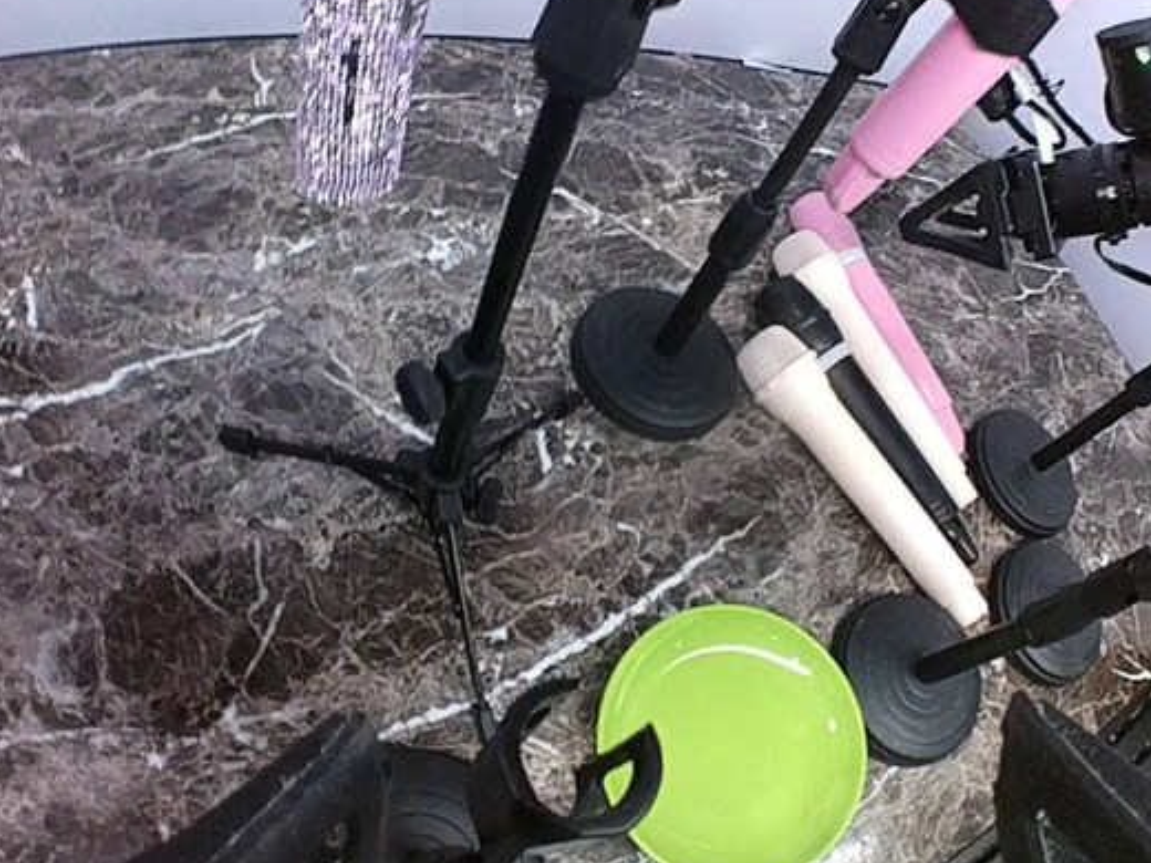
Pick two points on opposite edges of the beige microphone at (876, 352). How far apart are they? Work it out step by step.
True size ≈ 21.2 cm
Edge pixels: (787, 237), (966, 470)
Size in pixels = sqrt((966 - 787)^2 + (470 - 237)^2) = 294 px
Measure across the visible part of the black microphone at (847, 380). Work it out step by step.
True size ≈ 19.0 cm
Edge pixels: (766, 288), (950, 498)
Size in pixels = sqrt((950 - 766)^2 + (498 - 288)^2) = 279 px
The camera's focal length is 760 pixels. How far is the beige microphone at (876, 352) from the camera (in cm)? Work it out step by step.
Depth = focal length * true size / size in pixels = 760 * 21.2 / 294 = 54.8 cm
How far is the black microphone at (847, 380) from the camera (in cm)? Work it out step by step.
Depth = focal length * true size / size in pixels = 760 * 19.0 / 279 = 51.8 cm
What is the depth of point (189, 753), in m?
0.255
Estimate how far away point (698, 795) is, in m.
0.332
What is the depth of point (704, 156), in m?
0.635
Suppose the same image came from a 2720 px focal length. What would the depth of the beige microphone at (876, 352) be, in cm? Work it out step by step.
Depth = focal length * true size / size in pixels = 2720 * 21.2 / 294 = 196.1 cm
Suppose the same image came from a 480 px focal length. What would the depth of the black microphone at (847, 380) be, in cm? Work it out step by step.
Depth = focal length * true size / size in pixels = 480 * 19.0 / 279 = 32.7 cm
